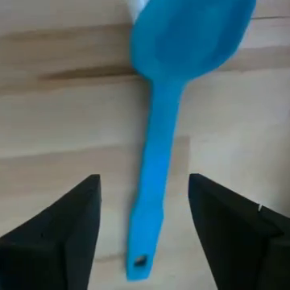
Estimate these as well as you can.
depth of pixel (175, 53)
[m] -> Depth: 0.112 metres.
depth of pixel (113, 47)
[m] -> Depth: 0.111 metres.
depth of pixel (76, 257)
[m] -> Depth: 0.069 metres.
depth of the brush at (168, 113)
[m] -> Depth: 0.128 metres.
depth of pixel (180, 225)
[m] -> Depth: 0.181 metres.
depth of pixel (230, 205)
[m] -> Depth: 0.077 metres.
